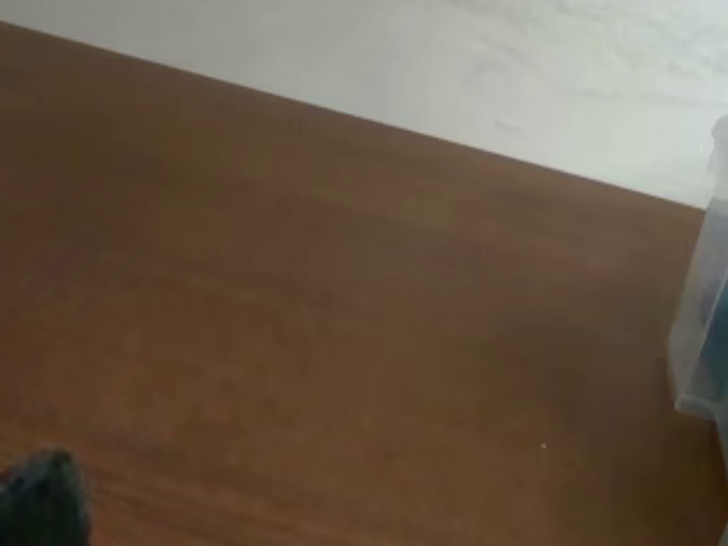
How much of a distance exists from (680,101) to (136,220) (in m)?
0.405

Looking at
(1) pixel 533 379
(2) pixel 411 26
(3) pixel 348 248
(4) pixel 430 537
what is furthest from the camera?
(2) pixel 411 26

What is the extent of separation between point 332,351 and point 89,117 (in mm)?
301

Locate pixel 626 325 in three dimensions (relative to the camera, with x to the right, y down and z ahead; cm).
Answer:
(15.7, 3.2, 44.1)

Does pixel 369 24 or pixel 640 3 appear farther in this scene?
pixel 369 24

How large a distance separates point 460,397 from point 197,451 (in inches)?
4.89

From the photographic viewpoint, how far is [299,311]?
414 mm

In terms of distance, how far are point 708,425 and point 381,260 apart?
0.679 feet

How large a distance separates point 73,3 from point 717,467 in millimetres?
632

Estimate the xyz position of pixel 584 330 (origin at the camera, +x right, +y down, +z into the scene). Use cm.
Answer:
(12.8, 3.3, 43.2)

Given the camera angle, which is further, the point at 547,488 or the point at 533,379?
the point at 533,379

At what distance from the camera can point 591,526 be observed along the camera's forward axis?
1.039 ft

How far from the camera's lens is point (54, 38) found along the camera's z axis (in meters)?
0.692

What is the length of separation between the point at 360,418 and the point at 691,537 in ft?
0.502

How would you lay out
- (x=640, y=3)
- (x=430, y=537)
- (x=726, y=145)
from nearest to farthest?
1. (x=430, y=537)
2. (x=726, y=145)
3. (x=640, y=3)

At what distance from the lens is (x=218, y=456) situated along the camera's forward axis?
32.7 cm

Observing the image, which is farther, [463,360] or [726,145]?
[463,360]

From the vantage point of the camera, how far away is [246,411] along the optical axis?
0.350 m

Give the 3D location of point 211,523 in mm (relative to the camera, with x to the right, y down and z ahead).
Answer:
(-56, 93, 300)

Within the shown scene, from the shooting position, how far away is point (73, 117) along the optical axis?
0.569m

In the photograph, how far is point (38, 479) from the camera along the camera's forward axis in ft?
0.305

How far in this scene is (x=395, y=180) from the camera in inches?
21.90

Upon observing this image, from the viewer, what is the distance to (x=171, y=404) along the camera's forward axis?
0.348 m
